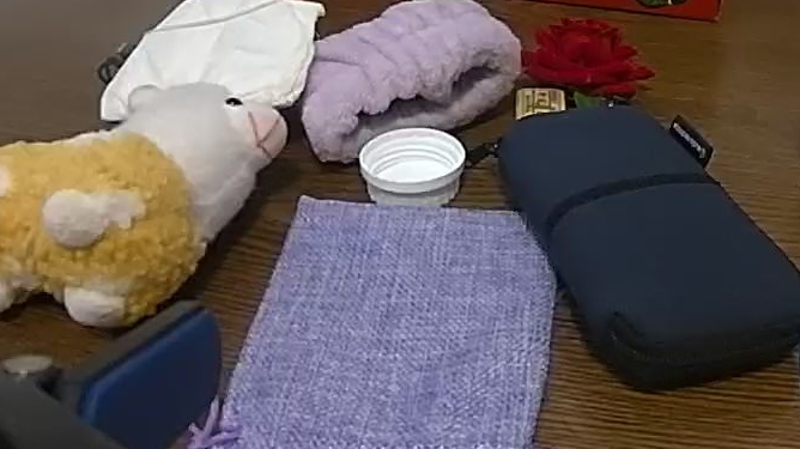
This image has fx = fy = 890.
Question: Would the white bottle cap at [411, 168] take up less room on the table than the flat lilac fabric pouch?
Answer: yes

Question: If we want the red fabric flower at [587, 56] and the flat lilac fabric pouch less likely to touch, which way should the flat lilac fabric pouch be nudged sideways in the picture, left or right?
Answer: left

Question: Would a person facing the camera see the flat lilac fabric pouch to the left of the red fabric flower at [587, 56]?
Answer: no

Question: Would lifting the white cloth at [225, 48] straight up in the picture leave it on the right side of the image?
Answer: no

